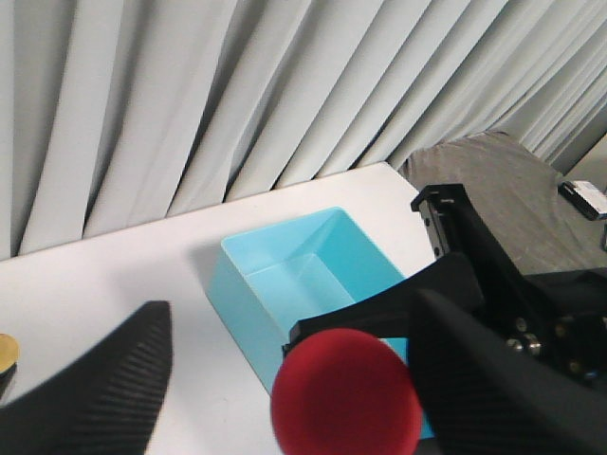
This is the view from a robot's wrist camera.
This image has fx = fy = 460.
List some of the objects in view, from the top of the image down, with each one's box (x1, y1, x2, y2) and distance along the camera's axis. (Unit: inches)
white curtain: [0, 0, 607, 259]; 19.9 in
black electronic device: [559, 181, 607, 221]; 56.0 in
light blue plastic box: [208, 208, 404, 392]; 27.3 in
yellow and black object: [0, 334, 20, 397]; 16.4 in

